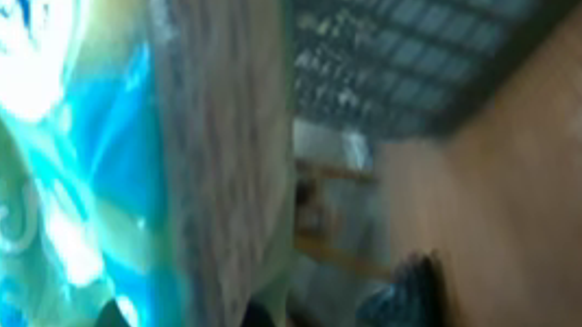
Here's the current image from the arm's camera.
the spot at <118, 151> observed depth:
70 millimeters
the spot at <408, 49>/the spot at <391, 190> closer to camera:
the spot at <408, 49>
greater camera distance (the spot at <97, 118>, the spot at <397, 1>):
the spot at <397, 1>
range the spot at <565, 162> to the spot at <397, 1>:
161 millimeters
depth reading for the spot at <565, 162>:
509 millimeters
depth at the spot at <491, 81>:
602 millimeters
